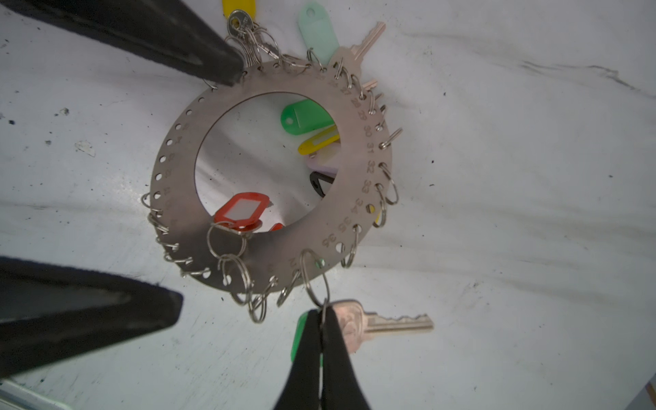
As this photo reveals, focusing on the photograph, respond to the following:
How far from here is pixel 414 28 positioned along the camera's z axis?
0.568 ft

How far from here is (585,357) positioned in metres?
0.246

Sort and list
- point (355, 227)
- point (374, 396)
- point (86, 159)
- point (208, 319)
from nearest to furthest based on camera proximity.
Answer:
point (355, 227) < point (86, 159) < point (208, 319) < point (374, 396)

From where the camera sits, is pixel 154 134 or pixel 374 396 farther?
pixel 374 396

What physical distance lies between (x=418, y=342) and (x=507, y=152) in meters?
0.181

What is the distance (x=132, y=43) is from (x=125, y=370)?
9.33 inches

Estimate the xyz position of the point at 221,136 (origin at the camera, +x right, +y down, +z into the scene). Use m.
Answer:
(-0.071, -0.039, 0.169)

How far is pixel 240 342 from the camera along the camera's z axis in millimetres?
196

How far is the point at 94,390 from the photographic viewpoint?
0.616 feet

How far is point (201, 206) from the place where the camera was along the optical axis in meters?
0.126

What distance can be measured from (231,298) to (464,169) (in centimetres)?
22.1

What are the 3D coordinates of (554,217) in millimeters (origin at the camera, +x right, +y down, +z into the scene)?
(220, 21, 214)

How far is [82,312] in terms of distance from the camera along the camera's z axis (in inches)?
2.30

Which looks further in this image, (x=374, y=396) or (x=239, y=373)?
(x=374, y=396)

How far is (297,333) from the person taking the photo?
9.7cm

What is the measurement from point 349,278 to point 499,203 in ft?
0.488

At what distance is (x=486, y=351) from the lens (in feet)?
0.751
